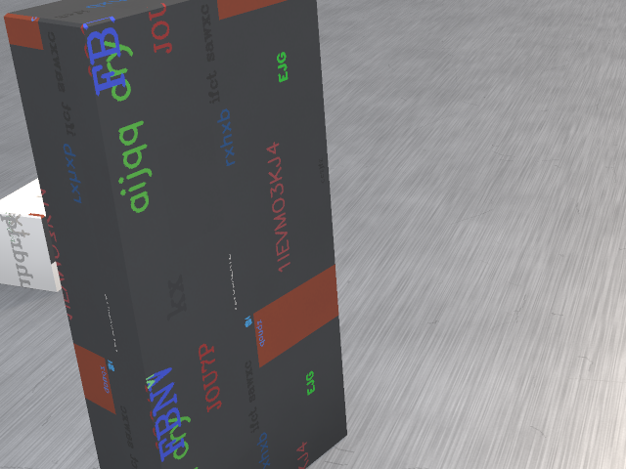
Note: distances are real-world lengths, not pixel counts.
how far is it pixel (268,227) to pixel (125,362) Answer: 6.0 cm.
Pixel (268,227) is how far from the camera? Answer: 29.1 cm.
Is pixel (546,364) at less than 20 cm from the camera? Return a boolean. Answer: False
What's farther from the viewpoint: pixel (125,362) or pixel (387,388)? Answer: Pixel (387,388).
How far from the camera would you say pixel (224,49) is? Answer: 25.9 cm.
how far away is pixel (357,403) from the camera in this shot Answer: 37.2 cm.
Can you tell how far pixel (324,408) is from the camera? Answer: 33.7 cm.
